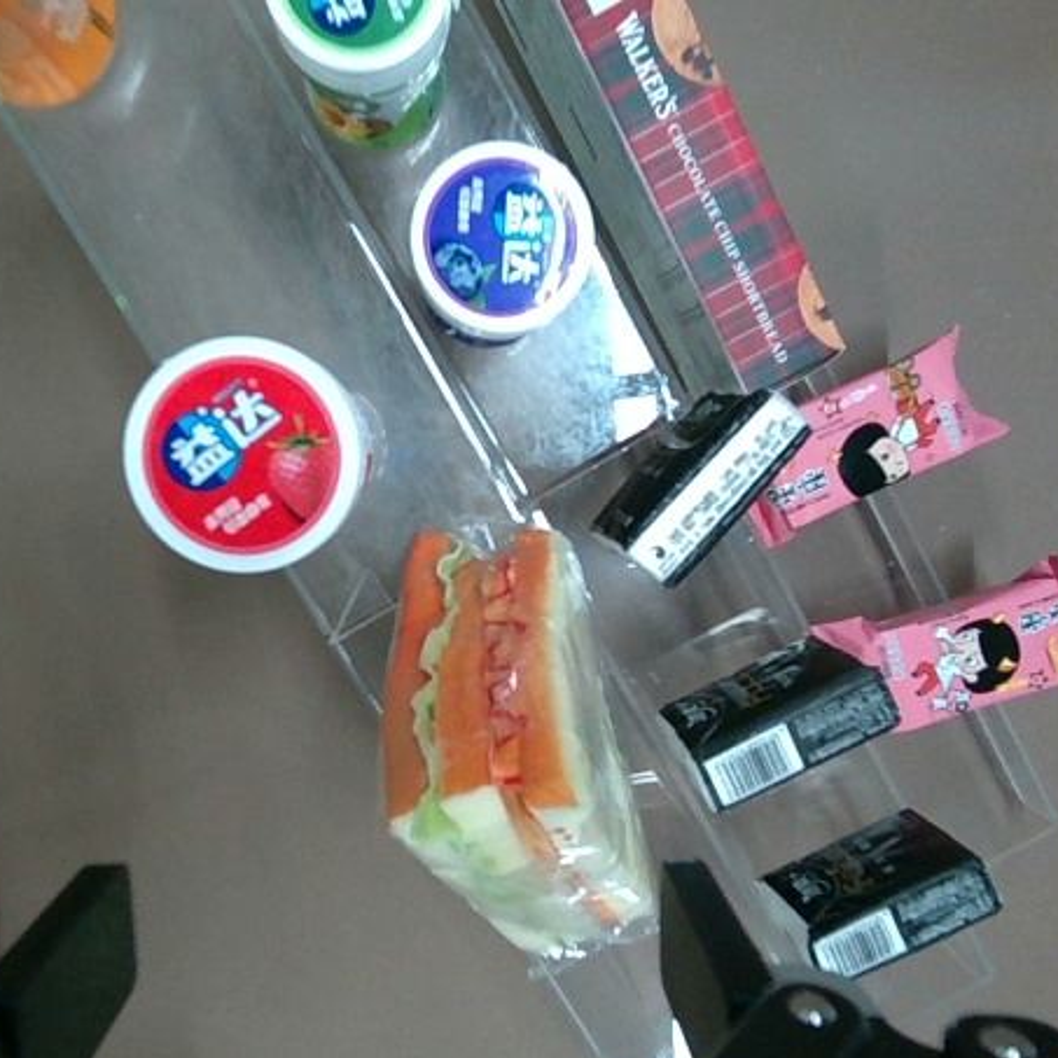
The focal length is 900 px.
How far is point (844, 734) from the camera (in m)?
0.318
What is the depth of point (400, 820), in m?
0.200
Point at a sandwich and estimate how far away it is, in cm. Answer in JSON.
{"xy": [505, 781], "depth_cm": 19.4}
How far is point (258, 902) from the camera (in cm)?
46.2
